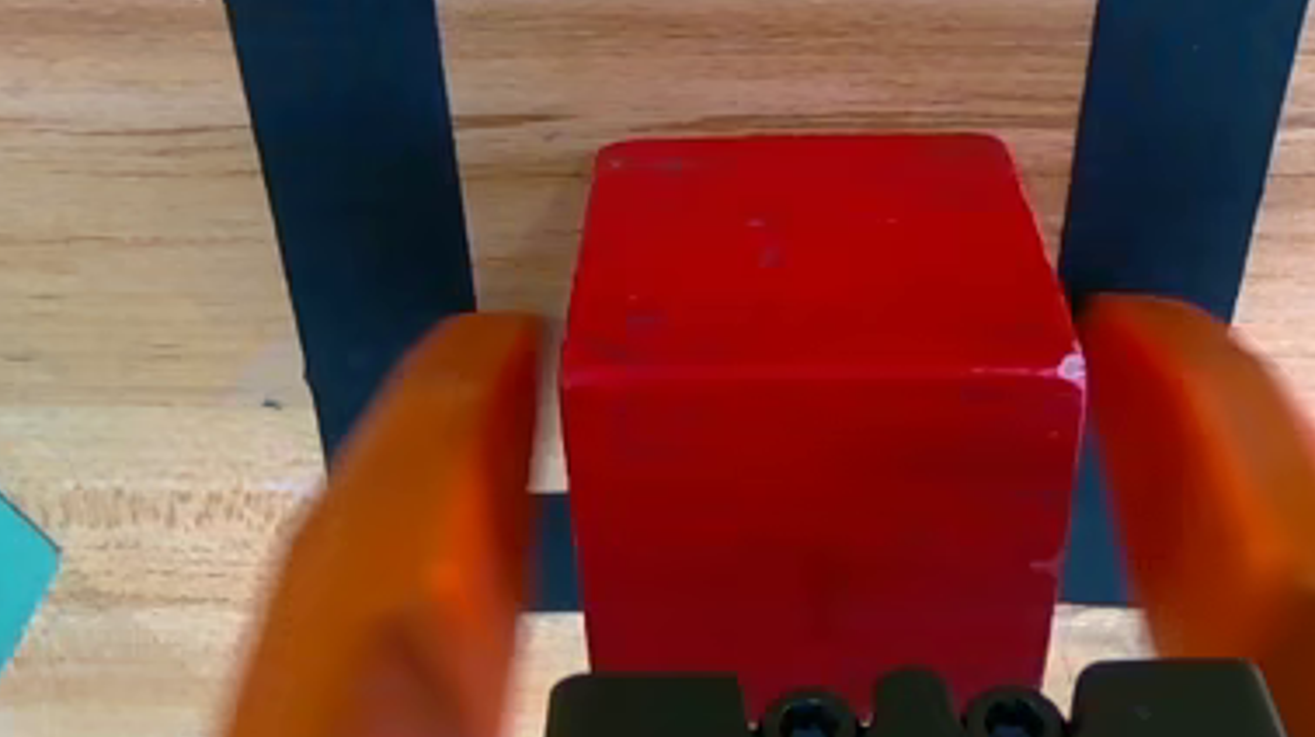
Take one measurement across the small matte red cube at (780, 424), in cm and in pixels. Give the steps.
Physical size ~ 3.9 cm
Edge pixels: (565, 424), (1083, 424)
Apparent size = 1083 - 565 = 518 px
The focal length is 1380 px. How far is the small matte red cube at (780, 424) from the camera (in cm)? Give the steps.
Depth = focal length * physical size / apparent size = 1380 * 3.9 / 518 = 10.4 cm
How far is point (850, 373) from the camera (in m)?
0.10
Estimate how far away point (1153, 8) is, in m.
0.13
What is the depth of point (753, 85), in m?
0.13
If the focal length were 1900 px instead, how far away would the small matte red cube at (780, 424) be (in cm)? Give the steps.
Depth = focal length * physical size / apparent size = 1900 * 3.9 / 518 = 14.3 cm
